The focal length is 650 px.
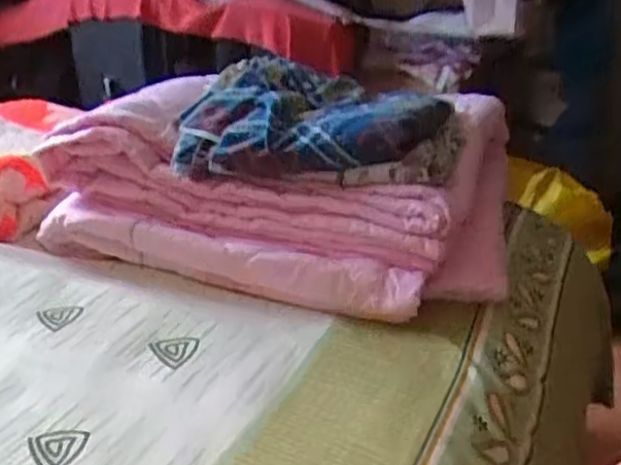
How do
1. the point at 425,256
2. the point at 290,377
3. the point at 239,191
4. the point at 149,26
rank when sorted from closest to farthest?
1. the point at 290,377
2. the point at 425,256
3. the point at 239,191
4. the point at 149,26

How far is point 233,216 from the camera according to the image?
74.8 centimetres

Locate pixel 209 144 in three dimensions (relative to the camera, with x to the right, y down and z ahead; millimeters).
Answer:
(-113, -98, 725)

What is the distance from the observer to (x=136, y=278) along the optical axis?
76.4cm

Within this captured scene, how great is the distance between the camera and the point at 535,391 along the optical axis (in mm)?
636

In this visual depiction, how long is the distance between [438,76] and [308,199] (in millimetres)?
680

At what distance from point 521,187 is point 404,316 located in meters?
0.83

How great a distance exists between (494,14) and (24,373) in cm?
107.1

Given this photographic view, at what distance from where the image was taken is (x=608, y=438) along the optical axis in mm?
1329

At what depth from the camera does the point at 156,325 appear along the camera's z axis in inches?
25.92

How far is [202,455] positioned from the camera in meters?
0.52

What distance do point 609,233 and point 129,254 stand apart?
106.0 cm

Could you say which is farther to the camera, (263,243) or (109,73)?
(109,73)

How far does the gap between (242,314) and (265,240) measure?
92 millimetres

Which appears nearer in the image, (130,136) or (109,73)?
(130,136)

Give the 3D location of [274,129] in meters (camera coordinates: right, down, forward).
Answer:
(-0.040, -0.116, 0.726)

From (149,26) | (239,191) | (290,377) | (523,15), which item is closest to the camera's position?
(290,377)

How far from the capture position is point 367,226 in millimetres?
691

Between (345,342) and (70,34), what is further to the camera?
(70,34)

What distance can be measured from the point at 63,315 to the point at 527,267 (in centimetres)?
54.0

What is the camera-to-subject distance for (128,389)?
59.5 centimetres

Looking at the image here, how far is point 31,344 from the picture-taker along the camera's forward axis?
0.66 m

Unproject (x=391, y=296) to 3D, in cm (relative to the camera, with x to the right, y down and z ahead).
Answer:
(8.3, 6.6, 66.6)
